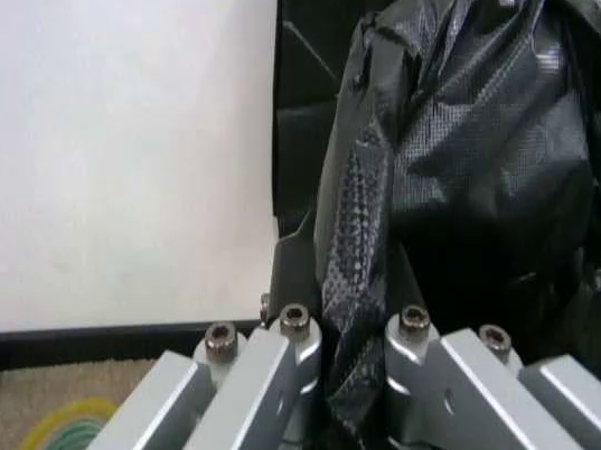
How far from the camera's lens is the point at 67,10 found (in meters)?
0.331

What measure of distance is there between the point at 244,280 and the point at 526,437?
0.452 m

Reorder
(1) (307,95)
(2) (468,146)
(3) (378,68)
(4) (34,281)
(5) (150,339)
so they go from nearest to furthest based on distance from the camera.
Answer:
(3) (378,68) → (2) (468,146) → (1) (307,95) → (4) (34,281) → (5) (150,339)

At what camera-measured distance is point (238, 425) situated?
0.208 feet

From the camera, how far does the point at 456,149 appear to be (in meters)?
0.136

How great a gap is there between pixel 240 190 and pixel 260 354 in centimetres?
37.0

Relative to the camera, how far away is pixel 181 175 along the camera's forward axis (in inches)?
16.45

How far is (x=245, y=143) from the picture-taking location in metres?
0.415

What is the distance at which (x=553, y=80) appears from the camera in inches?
5.49

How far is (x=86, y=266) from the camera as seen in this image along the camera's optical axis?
44.7cm

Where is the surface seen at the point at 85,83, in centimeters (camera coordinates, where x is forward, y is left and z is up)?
(35.9, 21.4, 10.5)

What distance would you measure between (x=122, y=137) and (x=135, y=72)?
0.185 ft

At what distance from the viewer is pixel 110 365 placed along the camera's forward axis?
0.515 metres

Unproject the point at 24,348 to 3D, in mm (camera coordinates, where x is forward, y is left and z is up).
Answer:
(481, 372, -125)

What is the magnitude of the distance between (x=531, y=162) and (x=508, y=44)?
36mm

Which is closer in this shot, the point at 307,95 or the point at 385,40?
the point at 385,40

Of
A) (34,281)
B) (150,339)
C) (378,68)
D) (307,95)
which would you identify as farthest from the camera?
(150,339)

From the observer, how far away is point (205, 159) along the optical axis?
0.415 meters

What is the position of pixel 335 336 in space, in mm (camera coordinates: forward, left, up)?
(92, -9, -21)

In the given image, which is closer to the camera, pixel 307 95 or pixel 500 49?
pixel 500 49

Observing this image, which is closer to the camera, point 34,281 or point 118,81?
point 118,81

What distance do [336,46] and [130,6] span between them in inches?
7.68

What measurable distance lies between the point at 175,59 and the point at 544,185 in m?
0.334
